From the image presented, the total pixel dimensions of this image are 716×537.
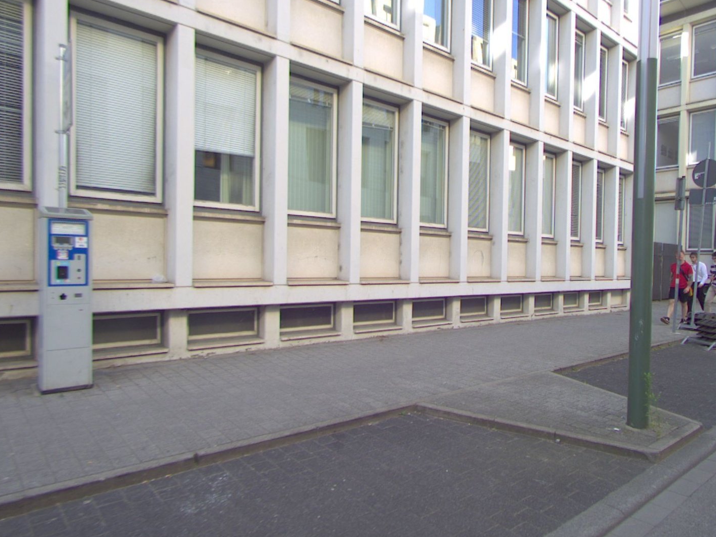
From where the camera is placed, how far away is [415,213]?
8.57 meters

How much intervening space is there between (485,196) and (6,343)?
822cm

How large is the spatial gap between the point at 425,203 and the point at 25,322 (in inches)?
260

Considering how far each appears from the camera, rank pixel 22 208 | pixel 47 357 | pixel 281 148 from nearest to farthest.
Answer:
pixel 47 357
pixel 22 208
pixel 281 148

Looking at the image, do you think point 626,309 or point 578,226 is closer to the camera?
point 578,226

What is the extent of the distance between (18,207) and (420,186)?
251 inches

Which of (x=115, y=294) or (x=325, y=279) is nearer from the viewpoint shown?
(x=115, y=294)

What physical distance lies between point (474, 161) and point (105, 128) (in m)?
6.76

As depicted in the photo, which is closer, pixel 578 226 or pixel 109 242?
pixel 109 242

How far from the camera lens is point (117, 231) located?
5931mm

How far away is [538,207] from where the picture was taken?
431 inches

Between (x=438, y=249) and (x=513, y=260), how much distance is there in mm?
2397

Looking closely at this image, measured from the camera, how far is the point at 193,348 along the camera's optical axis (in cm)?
639

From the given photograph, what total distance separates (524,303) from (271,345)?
641 cm

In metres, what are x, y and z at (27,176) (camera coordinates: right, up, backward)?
(-3.43, 0.92, -5.45)

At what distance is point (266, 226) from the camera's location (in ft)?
23.2

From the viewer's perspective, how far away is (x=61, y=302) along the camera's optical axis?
485cm

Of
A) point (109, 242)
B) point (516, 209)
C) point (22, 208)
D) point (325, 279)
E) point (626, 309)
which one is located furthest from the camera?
point (626, 309)

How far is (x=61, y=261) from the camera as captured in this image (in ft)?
15.9

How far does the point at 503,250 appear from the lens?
10.2 metres

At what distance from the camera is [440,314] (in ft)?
30.9

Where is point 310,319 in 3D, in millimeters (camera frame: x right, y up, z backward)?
(-716, -753, -7749)

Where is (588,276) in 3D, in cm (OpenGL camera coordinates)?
(580, -20, -1233)
